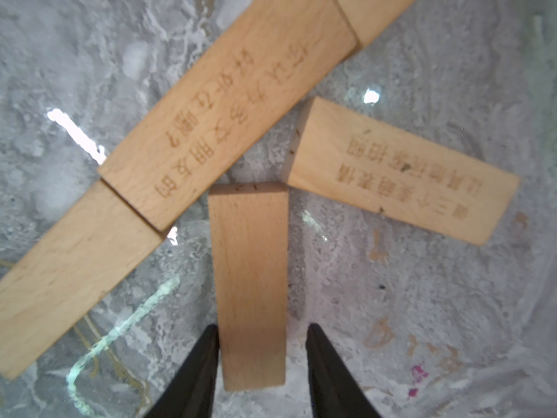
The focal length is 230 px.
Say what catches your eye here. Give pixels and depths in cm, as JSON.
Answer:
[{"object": "engraved bar", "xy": [403, 170], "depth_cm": 7.6}, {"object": "plain wooden bar", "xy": [251, 275], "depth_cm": 7.8}]

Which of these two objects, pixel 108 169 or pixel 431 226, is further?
pixel 431 226

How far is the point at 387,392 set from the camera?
0.414 feet

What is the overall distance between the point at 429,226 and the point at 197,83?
8.3cm

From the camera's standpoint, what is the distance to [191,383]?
0.212 feet

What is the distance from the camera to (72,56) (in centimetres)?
6.4

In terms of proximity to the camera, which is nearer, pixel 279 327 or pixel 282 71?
pixel 282 71

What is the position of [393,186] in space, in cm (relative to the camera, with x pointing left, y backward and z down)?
(-3.6, -7.7, -0.7)

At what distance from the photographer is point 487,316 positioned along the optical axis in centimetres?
12.1

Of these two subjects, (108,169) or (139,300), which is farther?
(139,300)

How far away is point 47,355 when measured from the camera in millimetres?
90

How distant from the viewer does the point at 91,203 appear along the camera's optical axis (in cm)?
6.3

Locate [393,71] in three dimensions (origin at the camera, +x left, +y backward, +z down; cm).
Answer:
(-3.8, -8.1, -4.3)

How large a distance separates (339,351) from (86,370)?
113mm

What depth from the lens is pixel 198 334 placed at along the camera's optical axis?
3.89 inches

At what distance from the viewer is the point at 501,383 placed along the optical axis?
5.41 inches

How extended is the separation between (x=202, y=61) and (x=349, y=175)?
0.166 feet
